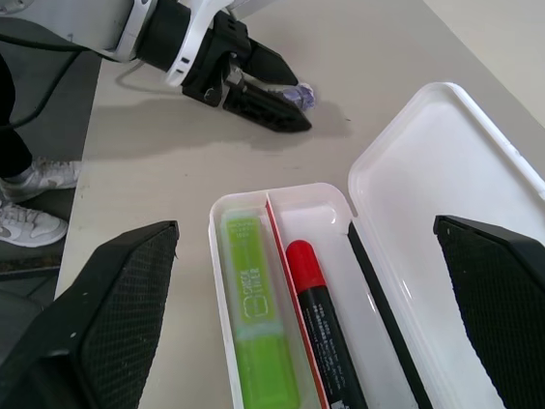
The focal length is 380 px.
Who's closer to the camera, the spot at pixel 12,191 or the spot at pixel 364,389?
the spot at pixel 364,389

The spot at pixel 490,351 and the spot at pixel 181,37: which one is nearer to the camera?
the spot at pixel 490,351

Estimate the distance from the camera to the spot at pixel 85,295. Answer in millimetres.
63 mm

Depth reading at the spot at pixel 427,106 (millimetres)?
210 mm

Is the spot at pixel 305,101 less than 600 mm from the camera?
yes

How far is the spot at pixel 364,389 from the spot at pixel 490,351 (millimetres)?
131 mm

